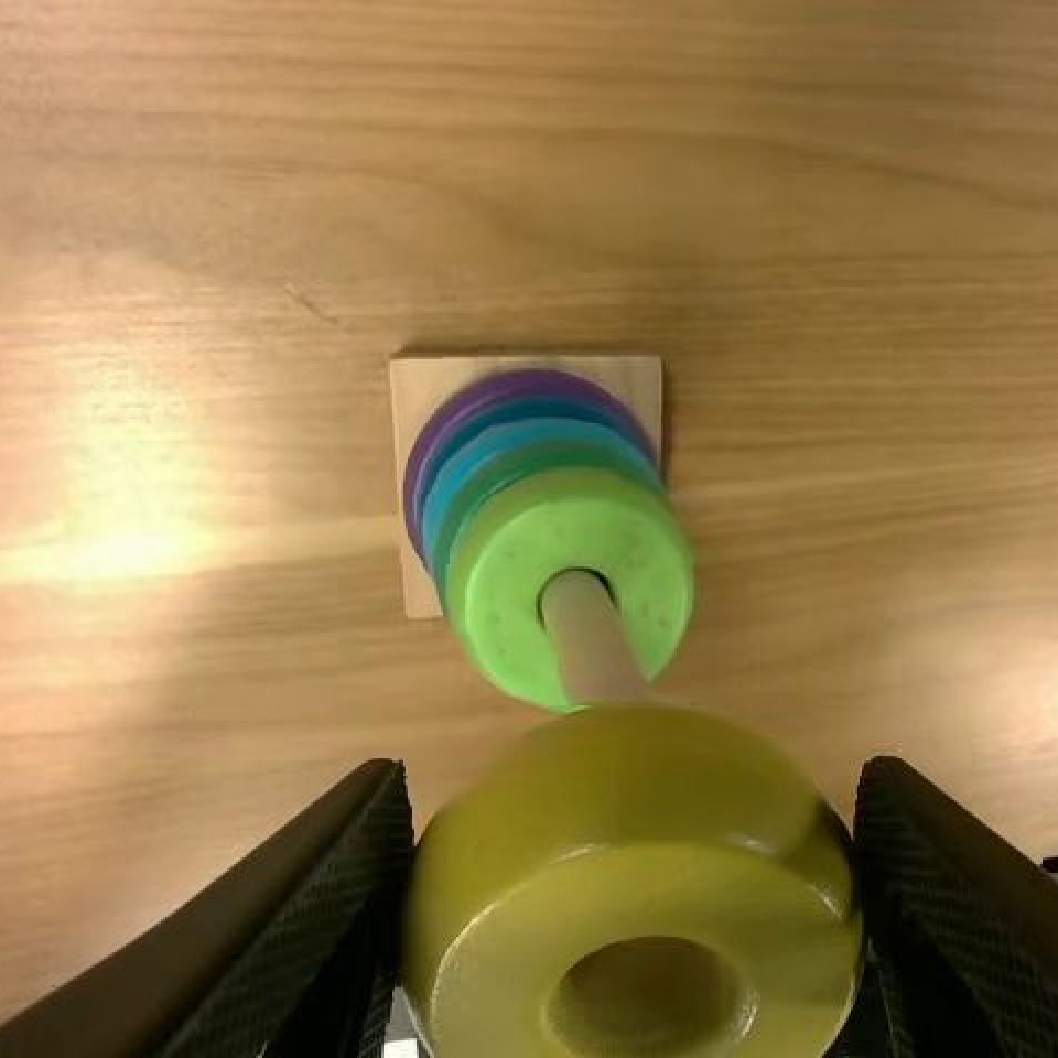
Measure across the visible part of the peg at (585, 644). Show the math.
Actual span ≈ 1.4 cm
Edge pixels: (558, 655), (625, 628)
Apparent span = √((625 − 558)² + (655 − 628)²) = 72 px
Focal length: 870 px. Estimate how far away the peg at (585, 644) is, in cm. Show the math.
Depth = focal length × actual span / apparent span = 870 × 1.4 / 72 = 16.9 cm
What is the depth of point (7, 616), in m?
0.27
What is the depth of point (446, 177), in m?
0.26
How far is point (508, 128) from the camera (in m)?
0.26
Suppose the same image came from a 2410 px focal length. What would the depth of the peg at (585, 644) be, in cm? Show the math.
Depth = focal length × actual span / apparent span = 2410 × 1.4 / 72 = 46.9 cm
